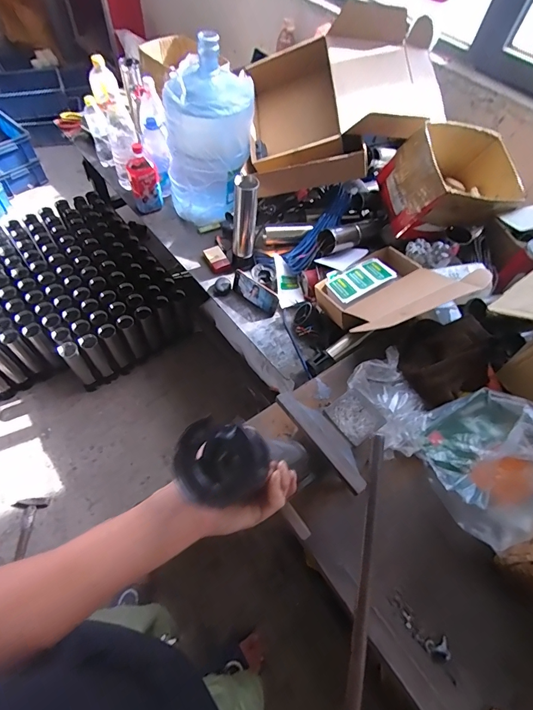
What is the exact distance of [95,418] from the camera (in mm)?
1599

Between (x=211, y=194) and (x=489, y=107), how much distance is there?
1.035m

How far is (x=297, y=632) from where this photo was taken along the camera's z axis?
3.974 ft

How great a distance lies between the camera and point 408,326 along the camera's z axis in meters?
0.910

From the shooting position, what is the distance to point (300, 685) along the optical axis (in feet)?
3.783

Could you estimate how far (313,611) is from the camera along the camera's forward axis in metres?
1.228

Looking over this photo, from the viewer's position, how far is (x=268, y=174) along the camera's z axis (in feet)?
3.624

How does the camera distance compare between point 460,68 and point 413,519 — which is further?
point 460,68

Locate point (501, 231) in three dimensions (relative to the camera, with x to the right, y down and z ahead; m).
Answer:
(0.677, -0.356, 1.093)

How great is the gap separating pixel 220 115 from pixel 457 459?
106.1 cm

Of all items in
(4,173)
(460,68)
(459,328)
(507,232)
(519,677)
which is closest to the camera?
(519,677)

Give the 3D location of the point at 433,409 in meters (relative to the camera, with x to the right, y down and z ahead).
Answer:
(0.349, 0.114, 0.790)

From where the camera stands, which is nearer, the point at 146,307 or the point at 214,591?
the point at 214,591

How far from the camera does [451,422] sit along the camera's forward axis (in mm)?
778

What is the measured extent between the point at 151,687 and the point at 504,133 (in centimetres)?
172.1

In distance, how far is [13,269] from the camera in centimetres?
156.7

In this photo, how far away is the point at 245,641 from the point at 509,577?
0.879 metres

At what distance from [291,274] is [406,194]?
1.283ft

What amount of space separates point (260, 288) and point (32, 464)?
1.159 meters

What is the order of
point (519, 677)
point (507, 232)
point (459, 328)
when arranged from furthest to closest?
1. point (507, 232)
2. point (459, 328)
3. point (519, 677)

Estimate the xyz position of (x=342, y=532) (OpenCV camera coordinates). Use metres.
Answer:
(0.140, 0.326, 0.691)

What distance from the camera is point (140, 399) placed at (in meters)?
1.661

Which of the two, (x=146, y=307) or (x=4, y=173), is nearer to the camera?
(x=146, y=307)
